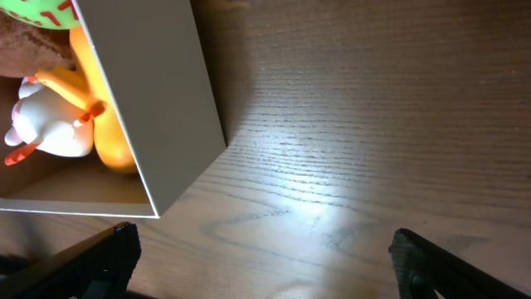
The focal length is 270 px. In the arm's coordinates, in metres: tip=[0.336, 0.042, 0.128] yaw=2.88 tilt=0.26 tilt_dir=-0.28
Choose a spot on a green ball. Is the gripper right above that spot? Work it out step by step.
Green ball: at (48, 13)
Spot straight below the gripper: (309, 122)
Error right in the picture ≈ -0.131 m
Error up in the picture ≈ 0.077 m
Picture right, in the arm's axes = (cos(yaw), sin(yaw)) = (cos(2.88), sin(2.88)) = (-0.966, 0.259)
Picture up, in the arm's axes = (-sin(yaw), cos(yaw)) = (-0.259, -0.966)
Move = error right × picture right + error up × picture up = -0.131 × (-0.966, 0.259) + 0.077 × (-0.259, -0.966) = (0.107, -0.108) m
New position = tip + move = (0.336, 0.042) + (0.107, -0.108) = (0.443, -0.066) m
Length of the move = √(0.107² + (-0.108)²) = 0.152 m
Lined up (within 0.02 m)? 0.152 ≥ 0.02, so no
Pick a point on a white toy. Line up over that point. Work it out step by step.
White toy: at (45, 115)
Spot straight below the gripper: (309, 122)
Error right in the picture ≈ -0.178 m
Error up in the picture ≈ 0.014 m
Picture right, in the arm's axes = (cos(yaw), sin(yaw)) = (cos(2.88), sin(2.88)) = (-0.966, 0.259)
Picture up, in the arm's axes = (-sin(yaw), cos(yaw)) = (-0.259, -0.966)
Move = error right × picture right + error up × picture up = -0.178 × (-0.966, 0.259) + 0.014 × (-0.259, -0.966) = (0.168, -0.060) m
New position = tip + move = (0.336, 0.042) + (0.168, -0.060) = (0.504, -0.018) m
Length of the move = √(0.168² + (-0.060)²) = 0.178 m
Lined up before moving (within 0.02 m)? 0.178 ≥ 0.02, so no
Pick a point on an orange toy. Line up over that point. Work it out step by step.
Orange toy: at (80, 86)
Spot straight below the gripper: (309, 122)
Error right in the picture ≈ -0.153 m
Error up in the picture ≈ 0.033 m
Picture right, in the arm's axes = (cos(yaw), sin(yaw)) = (cos(2.88), sin(2.88)) = (-0.966, 0.259)
Picture up, in the arm's axes = (-sin(yaw), cos(yaw)) = (-0.259, -0.966)
Move = error right × picture right + error up × picture up = -0.153 × (-0.966, 0.259) + 0.033 × (-0.259, -0.966) = (0.139, -0.072) m
New position = tip + move = (0.336, 0.042) + (0.139, -0.072) = (0.475, -0.030) m
Length of the move = √(0.139² + (-0.072)²) = 0.157 m
Lined up before moving (within 0.02 m)? 0.157 ≥ 0.02, so no
